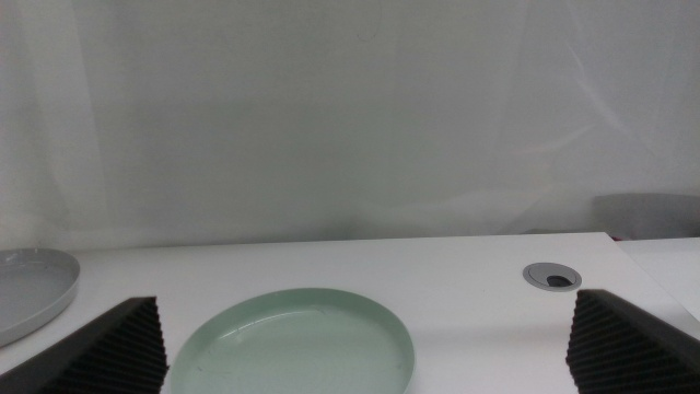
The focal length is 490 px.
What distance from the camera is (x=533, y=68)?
56.8 centimetres

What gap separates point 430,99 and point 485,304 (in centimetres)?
23.8

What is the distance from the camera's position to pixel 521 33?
55.1cm

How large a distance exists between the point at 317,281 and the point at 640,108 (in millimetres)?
439

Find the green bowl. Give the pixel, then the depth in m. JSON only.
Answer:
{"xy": [295, 345], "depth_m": 0.422}

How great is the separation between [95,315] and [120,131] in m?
0.204

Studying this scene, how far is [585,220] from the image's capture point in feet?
2.139

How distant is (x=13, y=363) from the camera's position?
16.37 inches

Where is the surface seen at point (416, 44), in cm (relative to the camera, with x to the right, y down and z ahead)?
(7.2, -16.6, 54.4)

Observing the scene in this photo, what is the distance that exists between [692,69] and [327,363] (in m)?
0.546

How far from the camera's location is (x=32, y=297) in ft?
1.691

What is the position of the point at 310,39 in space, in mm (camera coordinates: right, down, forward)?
(-43, -168, 534)

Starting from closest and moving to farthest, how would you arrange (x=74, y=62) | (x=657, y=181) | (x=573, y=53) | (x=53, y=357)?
(x=53, y=357)
(x=74, y=62)
(x=573, y=53)
(x=657, y=181)

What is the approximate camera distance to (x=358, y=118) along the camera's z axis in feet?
1.873

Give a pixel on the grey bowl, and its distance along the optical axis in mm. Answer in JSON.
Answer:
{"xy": [31, 290], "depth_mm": 527}

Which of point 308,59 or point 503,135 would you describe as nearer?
point 308,59

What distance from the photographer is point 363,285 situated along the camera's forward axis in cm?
51.2

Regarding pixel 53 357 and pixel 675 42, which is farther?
pixel 675 42

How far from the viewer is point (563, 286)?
0.499 meters
